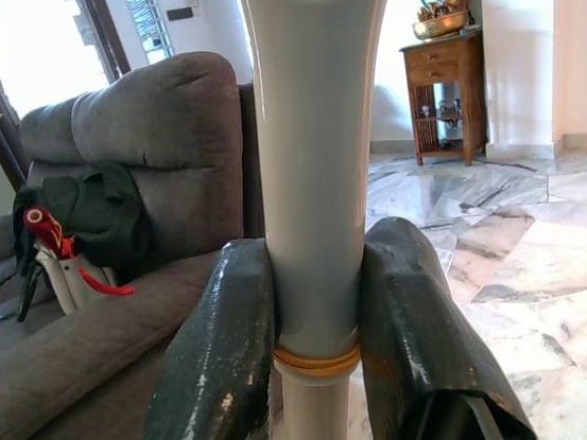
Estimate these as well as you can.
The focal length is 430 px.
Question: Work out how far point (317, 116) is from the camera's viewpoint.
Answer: Looks like 71mm.

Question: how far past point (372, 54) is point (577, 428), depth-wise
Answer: Point (577, 428) sits 828mm further back.

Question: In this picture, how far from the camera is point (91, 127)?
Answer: About 1082mm from the camera.

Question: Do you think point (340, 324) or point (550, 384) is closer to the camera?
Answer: Should be point (340, 324).

